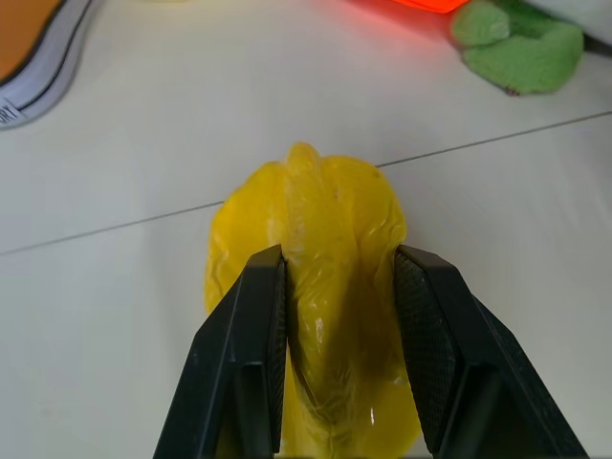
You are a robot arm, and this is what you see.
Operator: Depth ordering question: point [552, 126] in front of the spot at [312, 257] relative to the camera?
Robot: No.
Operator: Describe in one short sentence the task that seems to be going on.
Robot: The gripper seems to be picking up or putting down a yellow item on a light surface.
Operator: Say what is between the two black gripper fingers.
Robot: a shiny yellow object
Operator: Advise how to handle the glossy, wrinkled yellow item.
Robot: Grip it gently and avoid tearing its thin-looking surface.
